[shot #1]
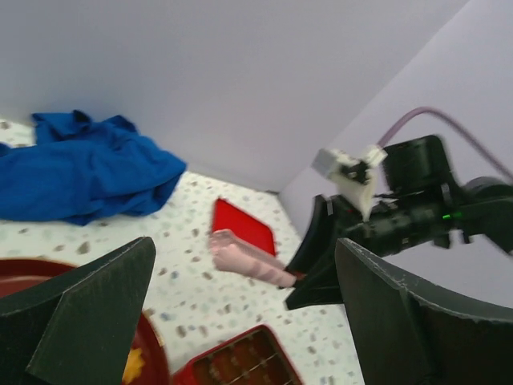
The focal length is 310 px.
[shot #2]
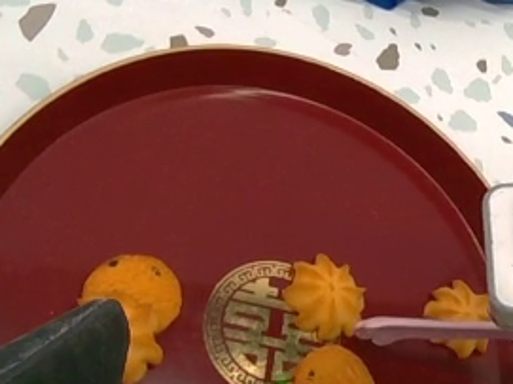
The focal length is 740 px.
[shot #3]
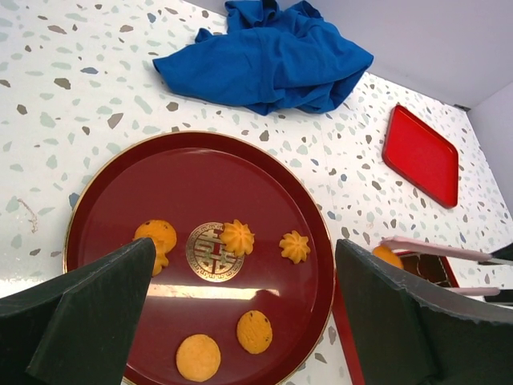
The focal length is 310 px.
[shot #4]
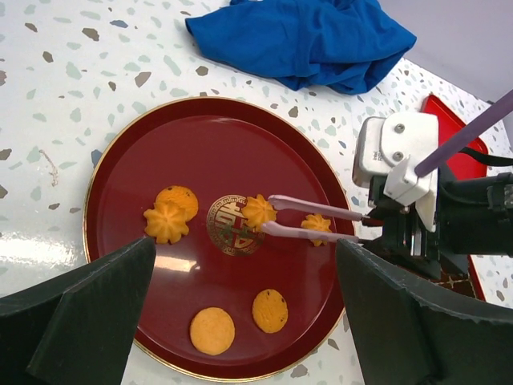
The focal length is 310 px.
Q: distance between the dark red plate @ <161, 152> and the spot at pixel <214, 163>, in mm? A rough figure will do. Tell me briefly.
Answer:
Roughly 61 mm.
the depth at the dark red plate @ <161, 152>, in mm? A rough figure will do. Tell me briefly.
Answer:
Approximately 338 mm.
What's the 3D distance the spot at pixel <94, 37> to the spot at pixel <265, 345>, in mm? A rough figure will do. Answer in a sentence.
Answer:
I'd say 389 mm.
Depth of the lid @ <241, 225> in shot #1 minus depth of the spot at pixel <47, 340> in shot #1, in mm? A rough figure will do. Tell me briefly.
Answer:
Around 706 mm deeper.
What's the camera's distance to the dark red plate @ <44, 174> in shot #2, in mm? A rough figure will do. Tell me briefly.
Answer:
About 369 mm from the camera.
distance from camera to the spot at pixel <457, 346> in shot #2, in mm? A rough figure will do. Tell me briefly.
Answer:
About 385 mm.
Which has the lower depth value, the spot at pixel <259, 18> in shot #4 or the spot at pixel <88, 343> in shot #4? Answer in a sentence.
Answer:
The spot at pixel <88, 343> in shot #4 sits closer.
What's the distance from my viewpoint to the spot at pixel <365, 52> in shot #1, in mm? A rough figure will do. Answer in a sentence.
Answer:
I'd say 786 mm.
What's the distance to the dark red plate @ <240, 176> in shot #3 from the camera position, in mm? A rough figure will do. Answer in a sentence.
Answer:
That's 424 mm.
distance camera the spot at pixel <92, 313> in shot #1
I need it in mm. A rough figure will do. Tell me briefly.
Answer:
About 92 mm.
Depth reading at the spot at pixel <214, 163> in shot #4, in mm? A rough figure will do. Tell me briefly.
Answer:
364 mm from the camera.
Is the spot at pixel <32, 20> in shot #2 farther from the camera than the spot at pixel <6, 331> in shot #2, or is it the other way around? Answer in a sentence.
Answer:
The spot at pixel <32, 20> in shot #2 is further away.
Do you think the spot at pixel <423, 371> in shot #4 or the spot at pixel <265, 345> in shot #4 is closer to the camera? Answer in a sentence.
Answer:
The spot at pixel <423, 371> in shot #4 is nearer.
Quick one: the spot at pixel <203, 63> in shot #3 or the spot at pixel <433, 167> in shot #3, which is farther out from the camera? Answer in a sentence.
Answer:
I'd go with the spot at pixel <433, 167> in shot #3.
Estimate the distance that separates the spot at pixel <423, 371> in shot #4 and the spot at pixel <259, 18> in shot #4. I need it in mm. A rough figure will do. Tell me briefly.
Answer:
Close to 466 mm.
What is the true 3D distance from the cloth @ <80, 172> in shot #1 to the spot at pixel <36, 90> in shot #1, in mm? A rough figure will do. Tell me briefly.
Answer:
Approximately 203 mm.
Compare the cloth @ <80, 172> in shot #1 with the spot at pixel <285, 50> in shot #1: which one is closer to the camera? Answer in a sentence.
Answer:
The cloth @ <80, 172> in shot #1 is the nearer one.
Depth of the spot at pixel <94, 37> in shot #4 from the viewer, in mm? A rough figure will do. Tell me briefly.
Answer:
354 mm.
